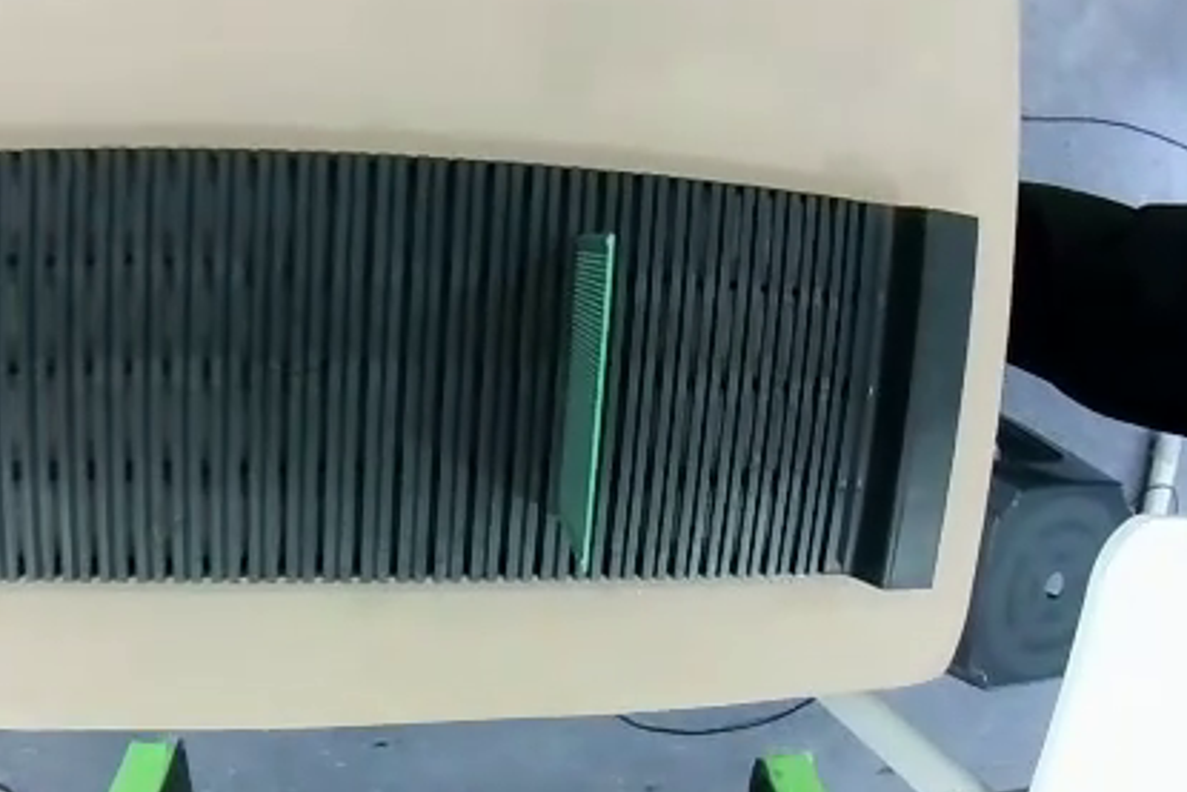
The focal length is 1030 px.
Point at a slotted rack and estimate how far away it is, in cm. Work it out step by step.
Location: (396, 418)
Endpoints: (406, 157), (411, 580)
Span in pixels = √((411 − 406)² + (580 − 157)²) = 423 px
Real span ≈ 17.7 cm
Distance from the camera = focal length × real span / span in pixels = 1030 × 17.7 / 423 = 43.1 cm
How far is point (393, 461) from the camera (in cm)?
42.7
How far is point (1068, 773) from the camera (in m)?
0.59
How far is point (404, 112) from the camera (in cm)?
41.0
